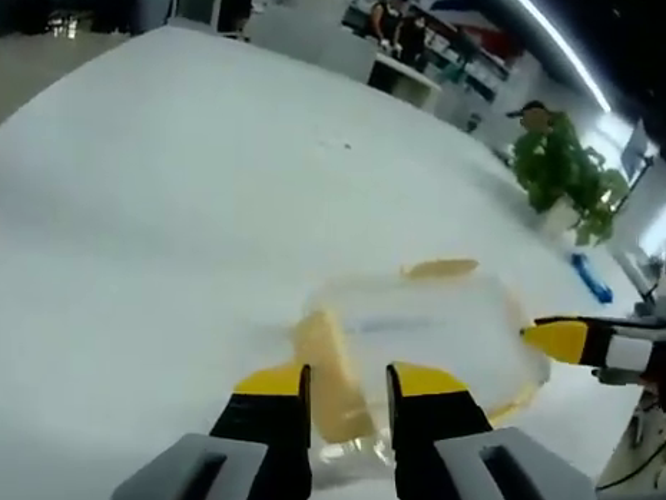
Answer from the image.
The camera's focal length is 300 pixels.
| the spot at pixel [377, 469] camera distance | 16.0 centimetres |
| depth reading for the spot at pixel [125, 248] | 19.2 centimetres |
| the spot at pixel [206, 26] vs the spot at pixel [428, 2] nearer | the spot at pixel [206, 26] |
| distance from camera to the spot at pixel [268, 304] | 22.0 centimetres |
